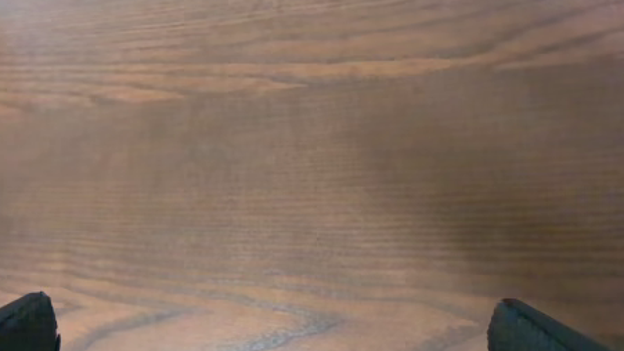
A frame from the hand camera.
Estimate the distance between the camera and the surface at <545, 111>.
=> 0.316 meters.
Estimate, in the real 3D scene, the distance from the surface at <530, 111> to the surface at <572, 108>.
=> 0.025 meters.
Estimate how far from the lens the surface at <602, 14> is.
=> 0.338 meters.
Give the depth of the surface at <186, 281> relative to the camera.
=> 0.313 meters.
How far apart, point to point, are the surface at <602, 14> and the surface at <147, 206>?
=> 0.364 meters.
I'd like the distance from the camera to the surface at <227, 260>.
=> 0.314 meters.
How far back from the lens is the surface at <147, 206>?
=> 0.343 meters.
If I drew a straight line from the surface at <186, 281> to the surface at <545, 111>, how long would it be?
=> 0.273 meters.
